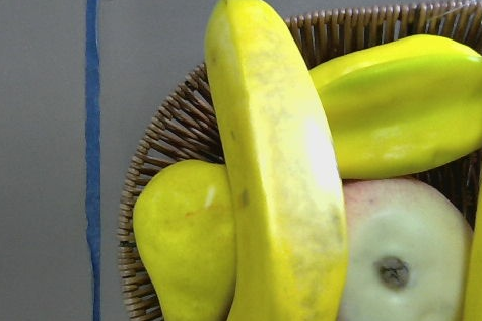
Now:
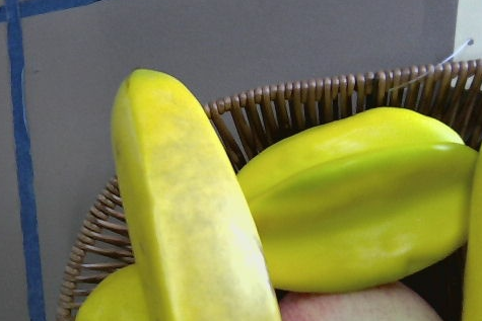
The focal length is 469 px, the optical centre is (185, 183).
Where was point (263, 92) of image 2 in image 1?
[319, 16]
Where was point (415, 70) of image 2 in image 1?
[452, 3]
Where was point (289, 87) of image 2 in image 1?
[342, 12]
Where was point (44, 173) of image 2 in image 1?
[110, 89]
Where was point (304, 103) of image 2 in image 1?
[353, 28]
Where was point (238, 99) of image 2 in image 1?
[297, 20]
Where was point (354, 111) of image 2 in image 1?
[396, 38]
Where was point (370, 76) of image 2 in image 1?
[414, 6]
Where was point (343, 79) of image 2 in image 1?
[389, 8]
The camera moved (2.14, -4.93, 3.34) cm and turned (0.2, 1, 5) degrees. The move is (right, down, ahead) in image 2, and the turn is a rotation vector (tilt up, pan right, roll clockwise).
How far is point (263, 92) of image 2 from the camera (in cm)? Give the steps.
Match in image 1: (319, 16)
Lens distortion: small
Corrected for the turn = (319, 16) rotated by (-0.2, -1, -5) degrees = (295, 8)
Disparity in y = 8 − 92 = -84 px
Pixels from centre = 8 − 183 = -175 px
Depth = (focal length × move down − pixels from centre × move ahead) / disparity = (469 × (-4.93) − (-175) × 3.34) / (-84) = (-2312.17 − (-584.5)) / (-84) = -1727.67 / (-84) = 20.6 cm
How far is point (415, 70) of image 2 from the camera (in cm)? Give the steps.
Match in image 1: (452, 3)
Lens distortion: small
Corrected for the turn = (452, 3) rotated by (-0.2, -1, -5) degrees = (425, -15)
Disparity in y = -15 − 70 = -85 px
Pixels from centre = -15 − 183 = -198 px
Depth = (focal length × move down − pixels from centre × move ahead) / disparity = (469 × (-4.93) − (-198) × 3.34) / (-85) = (-2312.17 − (-661.32)) / (-85) = -1650.85 / (-85) = 19.4 cm
